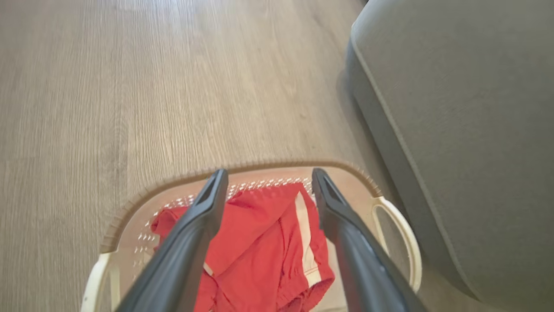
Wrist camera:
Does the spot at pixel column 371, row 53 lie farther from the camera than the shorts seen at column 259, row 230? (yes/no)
Yes
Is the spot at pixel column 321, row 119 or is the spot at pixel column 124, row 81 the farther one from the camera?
Comparing the spot at pixel column 321, row 119 with the spot at pixel column 124, row 81, the object at greater depth is the spot at pixel column 321, row 119.
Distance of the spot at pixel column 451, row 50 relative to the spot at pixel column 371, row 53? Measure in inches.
A string stretched from the spot at pixel column 371, row 53 to the spot at pixel column 451, row 50 would measure 5.1 inches.
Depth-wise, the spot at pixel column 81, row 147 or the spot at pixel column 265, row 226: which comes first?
Comparing how far the spot at pixel column 81, row 147 and the spot at pixel column 265, row 226 are from the camera, the nearer is the spot at pixel column 265, row 226.
